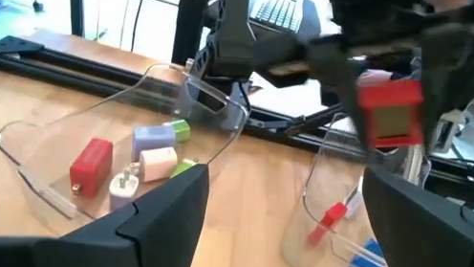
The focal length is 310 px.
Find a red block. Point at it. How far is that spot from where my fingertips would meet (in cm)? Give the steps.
Where the fingertips would meet: at (284, 178), depth ≈ 11.0 cm
Red block: at (91, 167), depth ≈ 36.1 cm
Ahead = object depth - fingertip depth = 36.1 - 11.0 = 25.1 cm
Right of the fingertips ≈ -20.4 cm
Down from the fingertips ≈ 3.2 cm
Distance = √(ahead² + right² + down²) = √(25.1² + (-20.4)² + 3.2²) = 32.5 cm
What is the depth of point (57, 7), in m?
2.430
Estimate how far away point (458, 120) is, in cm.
141.4
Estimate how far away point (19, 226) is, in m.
0.334
